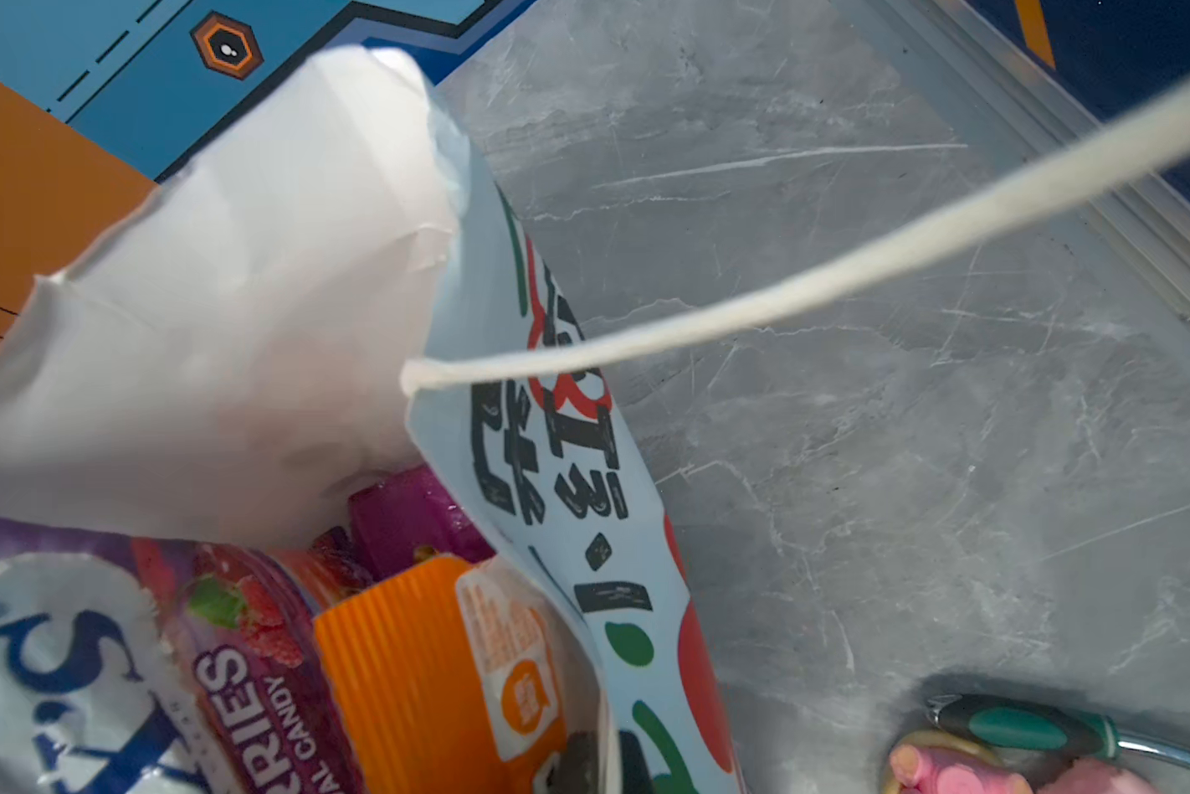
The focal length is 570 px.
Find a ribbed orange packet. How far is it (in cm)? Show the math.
Position in the image: (433, 648)
Edge pixels: (366, 785), (565, 725)
Size in pixels = sqrt((565 - 366)^2 + (785 - 725)^2) = 208 px
Physical size: about 3.1 cm
Distance = focal length * physical size / size in pixels = 570 * 3.1 / 208 = 8.5 cm
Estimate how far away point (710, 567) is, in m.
0.313
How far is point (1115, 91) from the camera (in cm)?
32.3
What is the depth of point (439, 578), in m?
0.092
